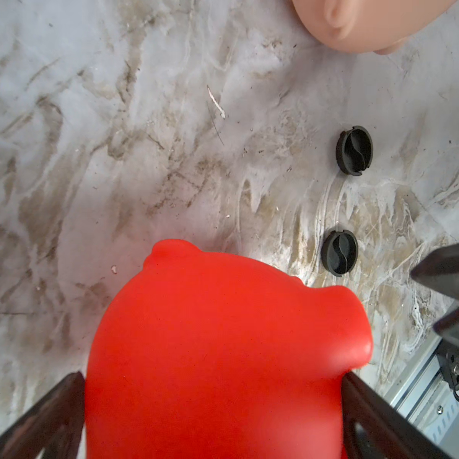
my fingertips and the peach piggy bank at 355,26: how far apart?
6.8 inches
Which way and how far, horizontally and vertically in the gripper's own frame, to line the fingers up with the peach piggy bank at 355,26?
2.9 inches right, 4.7 inches up
